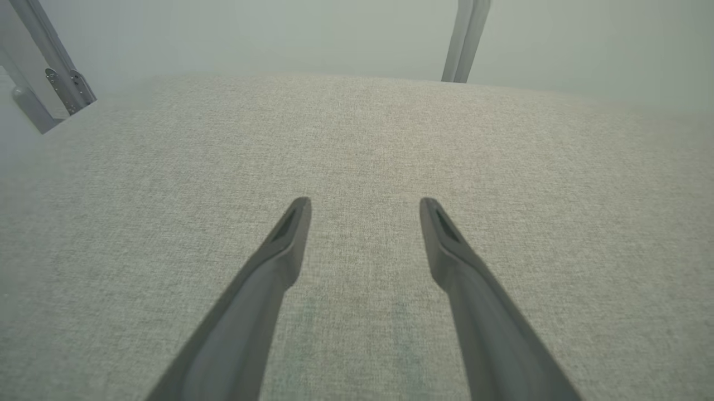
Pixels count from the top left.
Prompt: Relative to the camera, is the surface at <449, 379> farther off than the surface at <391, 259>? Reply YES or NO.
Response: NO

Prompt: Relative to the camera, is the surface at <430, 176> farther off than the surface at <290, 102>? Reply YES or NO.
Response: NO

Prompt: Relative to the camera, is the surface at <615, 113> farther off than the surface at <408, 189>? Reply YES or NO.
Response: YES

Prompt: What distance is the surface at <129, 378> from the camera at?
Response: Close to 11.5 centimeters.

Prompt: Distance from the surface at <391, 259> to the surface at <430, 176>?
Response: Somewhere around 8.2 centimeters.

